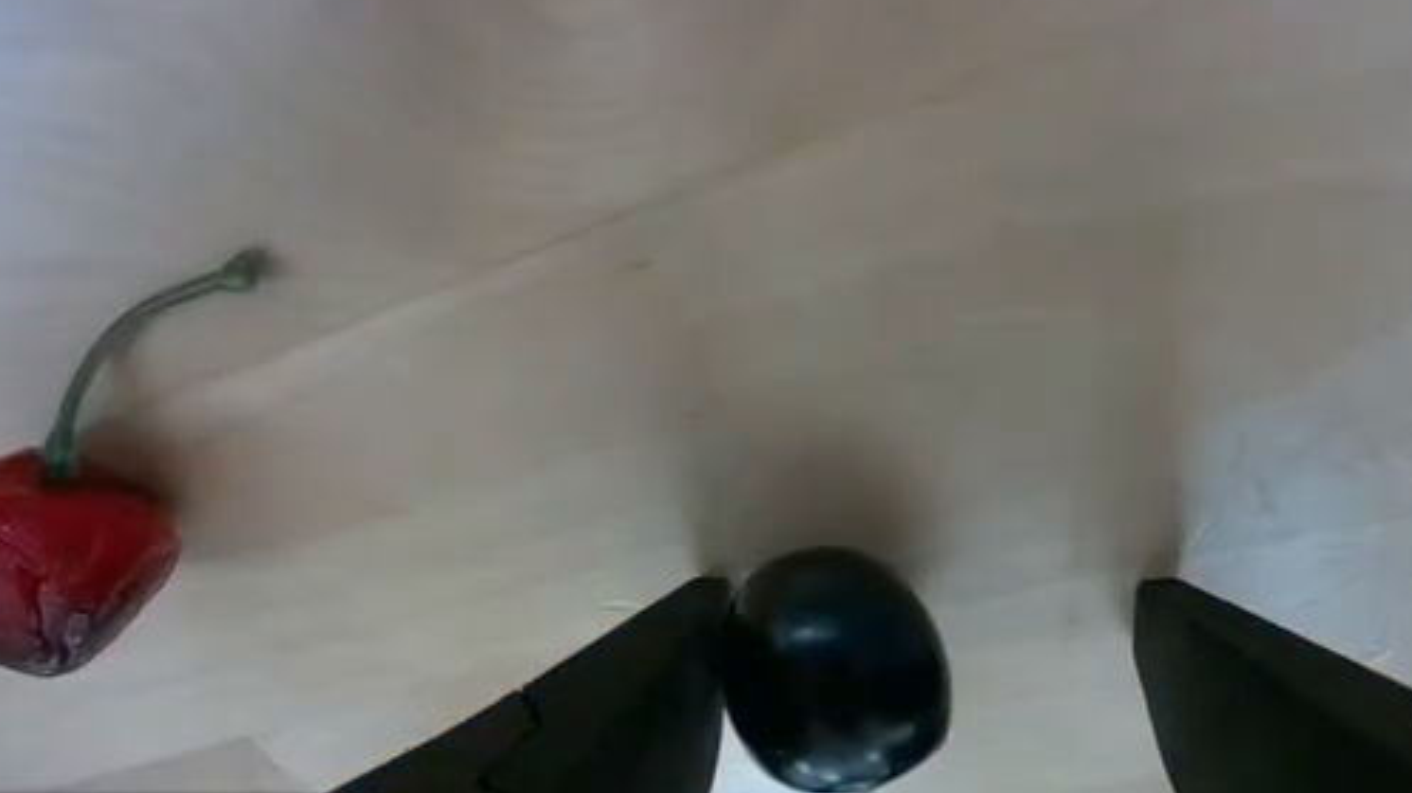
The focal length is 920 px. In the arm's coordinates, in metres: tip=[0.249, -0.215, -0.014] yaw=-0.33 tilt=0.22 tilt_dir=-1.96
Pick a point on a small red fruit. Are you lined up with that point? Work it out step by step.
Small red fruit: at (44, 544)
Spot straight below the gripper: (911, 613)
Gap right in the image ≈ -0.082 m
Gap up in the image ≈ 0.024 m
Image right, in the arm's axes = (cos(yaw), sin(yaw)) = (cos(-0.33), sin(-0.33)) = (0.946, -0.324)
Image up, in the arm's axes = (-sin(yaw), cos(yaw)) = (0.324, 0.946)
Move = gap right × image right + gap up × image up = -0.082 × (0.946, -0.324) + 0.024 × (0.324, 0.946) = (-0.070, 0.049) m
Target = tip + move = (0.249, -0.215) + (-0.070, 0.049) = (0.179, -0.166) m
Length of the move = √((-0.070)² + 0.049²) = 0.085 m
Lined up (within 0.02 m)? 0.085 ≥ 0.02, so no
